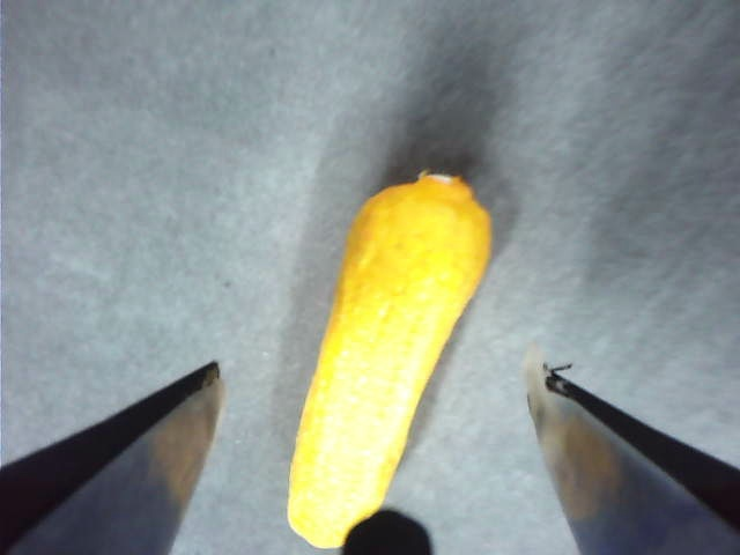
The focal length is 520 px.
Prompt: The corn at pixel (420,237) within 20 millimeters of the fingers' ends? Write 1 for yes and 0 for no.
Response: 0

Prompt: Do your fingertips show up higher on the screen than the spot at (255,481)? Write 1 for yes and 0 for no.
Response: 1

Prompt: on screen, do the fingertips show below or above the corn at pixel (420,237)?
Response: below

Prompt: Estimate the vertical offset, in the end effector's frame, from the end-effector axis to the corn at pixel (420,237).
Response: 30 millimeters up

